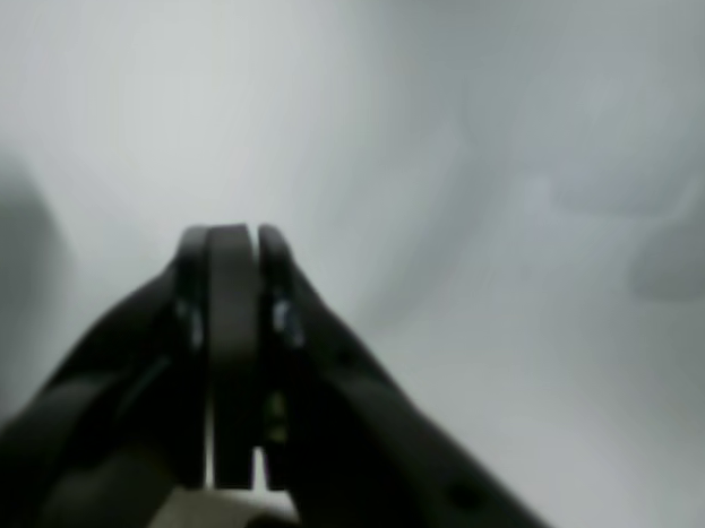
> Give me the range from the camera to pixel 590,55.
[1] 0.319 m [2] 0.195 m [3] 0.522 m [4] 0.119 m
2
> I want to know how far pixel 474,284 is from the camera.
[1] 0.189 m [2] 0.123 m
1
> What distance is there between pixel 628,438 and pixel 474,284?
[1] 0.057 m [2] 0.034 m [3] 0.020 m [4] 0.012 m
1
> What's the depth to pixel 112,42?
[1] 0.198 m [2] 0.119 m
1
